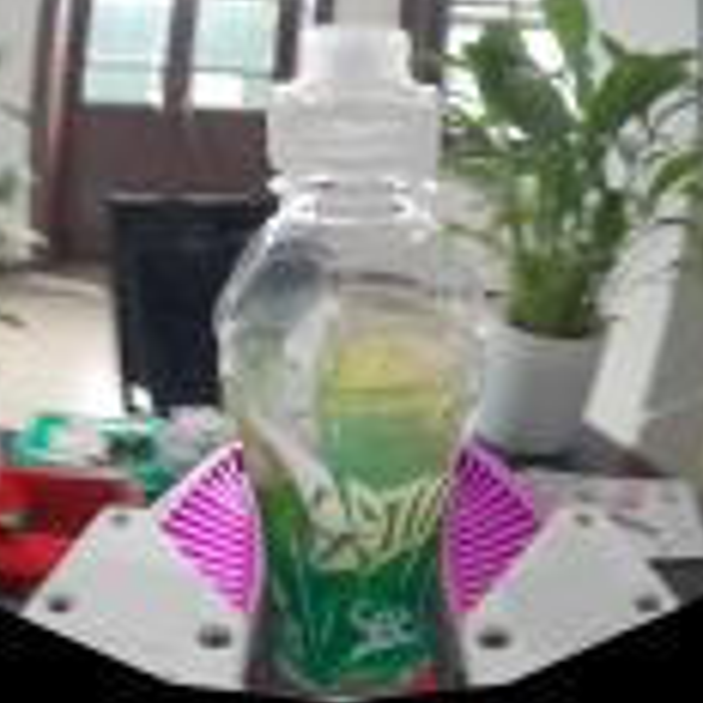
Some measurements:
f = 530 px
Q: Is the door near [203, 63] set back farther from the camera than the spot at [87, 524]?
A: yes
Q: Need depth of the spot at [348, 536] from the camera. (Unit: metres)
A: 0.101 metres
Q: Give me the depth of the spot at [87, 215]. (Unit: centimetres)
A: 377.9 centimetres
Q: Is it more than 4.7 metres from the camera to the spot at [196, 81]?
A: no
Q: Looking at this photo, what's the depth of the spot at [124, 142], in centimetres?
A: 363.4 centimetres
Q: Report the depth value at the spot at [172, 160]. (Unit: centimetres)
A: 381.6 centimetres
